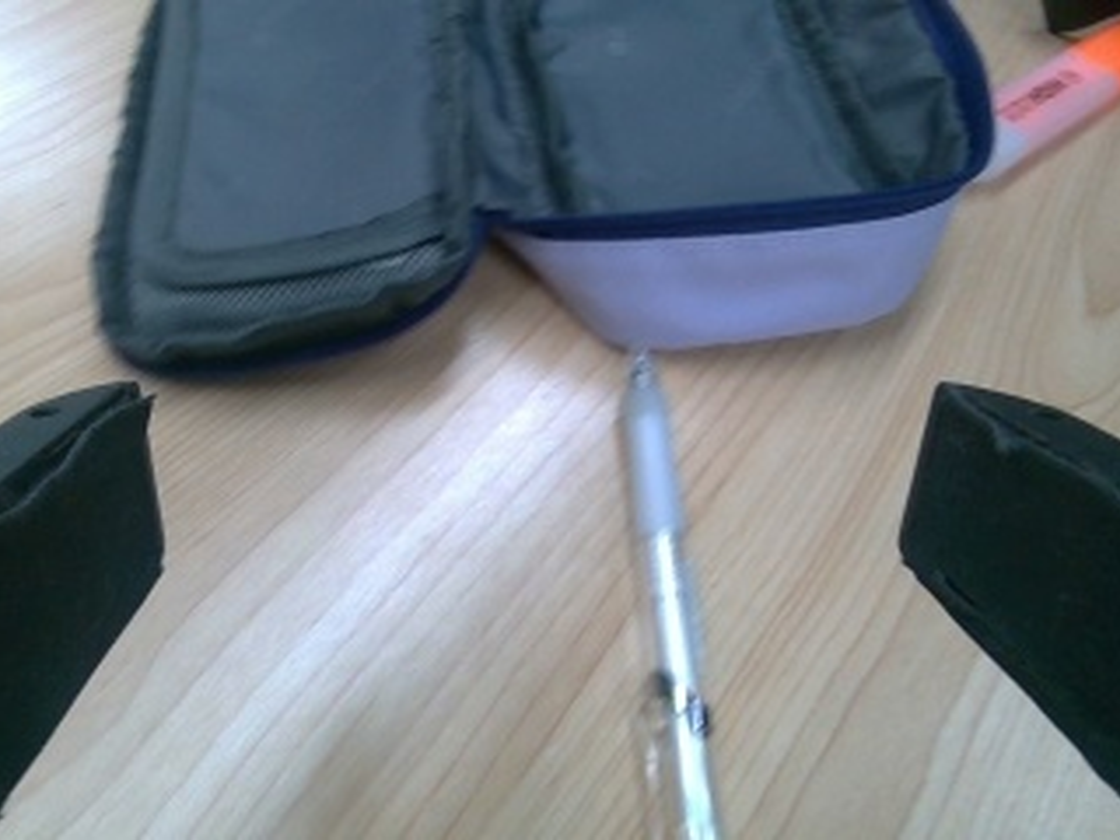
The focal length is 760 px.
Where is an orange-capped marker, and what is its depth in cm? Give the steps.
Location: (1086, 78)
Edge pixels: (1046, 63), (1082, 119)
Apparent size = √((1082 − 1046)² + (119 − 63)²) = 67 px
Actual size ≈ 2.4 cm
Depth = focal length × actual size / apparent size = 760 × 2.4 / 67 = 27.2 cm
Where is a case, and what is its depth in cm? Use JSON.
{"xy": [715, 152], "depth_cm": 23.8}
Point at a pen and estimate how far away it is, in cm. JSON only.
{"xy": [680, 775], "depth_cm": 15.3}
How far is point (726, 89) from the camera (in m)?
0.254
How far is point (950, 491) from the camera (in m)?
0.080
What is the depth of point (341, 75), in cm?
21.7
